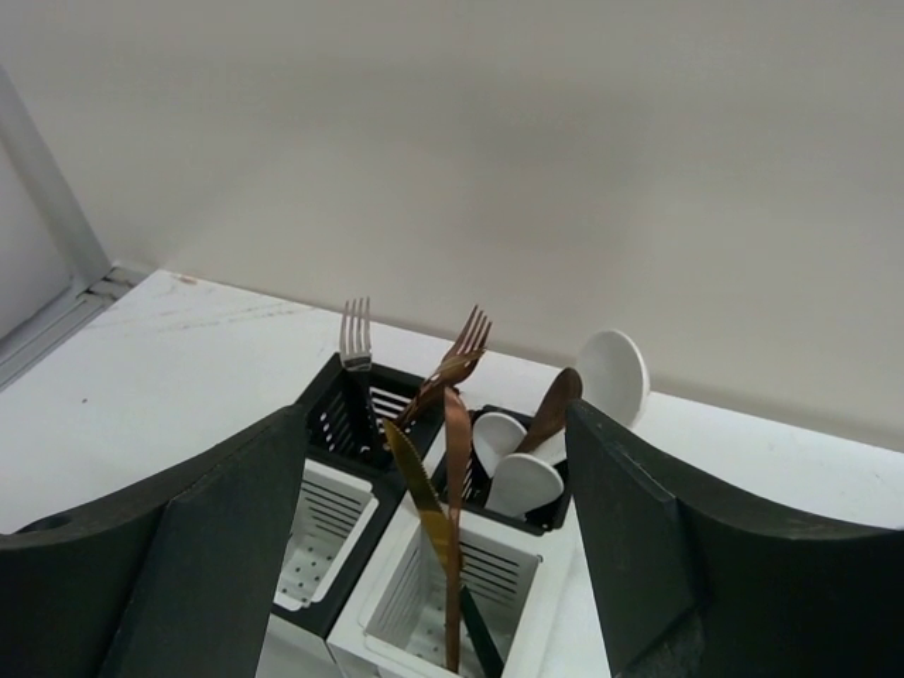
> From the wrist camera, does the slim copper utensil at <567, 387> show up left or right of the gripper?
Right
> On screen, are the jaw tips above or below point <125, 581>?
Above
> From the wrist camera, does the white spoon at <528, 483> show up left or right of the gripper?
Right
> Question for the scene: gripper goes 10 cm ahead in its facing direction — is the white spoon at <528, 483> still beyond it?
No
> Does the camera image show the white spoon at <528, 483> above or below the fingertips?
Below
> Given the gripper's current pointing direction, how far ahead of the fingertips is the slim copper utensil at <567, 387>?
0.129 m
